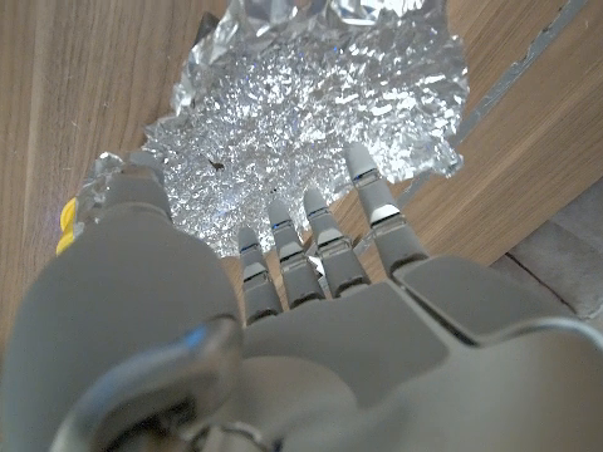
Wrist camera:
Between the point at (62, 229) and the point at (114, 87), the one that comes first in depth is the point at (114, 87).
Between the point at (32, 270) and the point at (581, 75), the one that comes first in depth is the point at (32, 270).
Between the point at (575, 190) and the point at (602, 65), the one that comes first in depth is the point at (602, 65).
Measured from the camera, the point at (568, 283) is 43.1 centimetres away.
